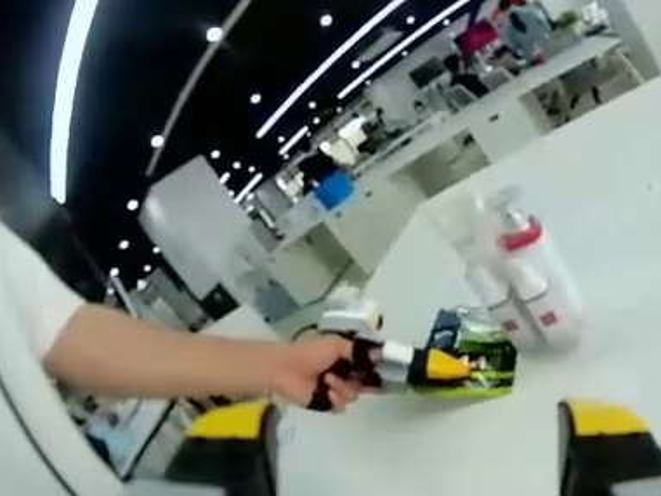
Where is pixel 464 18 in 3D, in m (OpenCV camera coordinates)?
(1.756, -3.399, 4.284)

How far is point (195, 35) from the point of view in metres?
2.724

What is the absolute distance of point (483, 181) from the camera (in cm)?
96.2

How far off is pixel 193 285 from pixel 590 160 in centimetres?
460.3

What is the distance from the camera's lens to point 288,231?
12.800ft

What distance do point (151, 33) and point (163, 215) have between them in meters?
2.325

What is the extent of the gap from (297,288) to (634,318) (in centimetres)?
378.8

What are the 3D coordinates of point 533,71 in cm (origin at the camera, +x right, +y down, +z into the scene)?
(158.8, -148.1, 239.0)

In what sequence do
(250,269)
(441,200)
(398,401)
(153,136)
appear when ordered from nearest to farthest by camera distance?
(398,401) < (441,200) < (153,136) < (250,269)

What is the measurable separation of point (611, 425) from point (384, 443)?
1.230 feet

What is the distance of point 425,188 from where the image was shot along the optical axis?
3.165 metres

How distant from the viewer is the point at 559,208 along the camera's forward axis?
20.39 inches

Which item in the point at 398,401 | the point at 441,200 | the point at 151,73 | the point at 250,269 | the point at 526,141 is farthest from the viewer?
the point at 250,269

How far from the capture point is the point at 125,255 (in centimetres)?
495.2

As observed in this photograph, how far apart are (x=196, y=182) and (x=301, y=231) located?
181.6cm

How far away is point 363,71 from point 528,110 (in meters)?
3.442

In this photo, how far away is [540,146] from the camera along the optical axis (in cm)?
84.8

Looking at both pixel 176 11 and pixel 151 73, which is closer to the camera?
pixel 176 11

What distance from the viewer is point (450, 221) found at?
34.1 cm

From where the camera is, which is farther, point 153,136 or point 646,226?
point 153,136

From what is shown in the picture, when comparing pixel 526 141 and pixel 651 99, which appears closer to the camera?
pixel 651 99

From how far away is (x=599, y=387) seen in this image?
0.231m

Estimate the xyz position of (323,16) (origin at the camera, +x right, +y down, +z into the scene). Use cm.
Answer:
(-23.2, -272.4, 370.8)
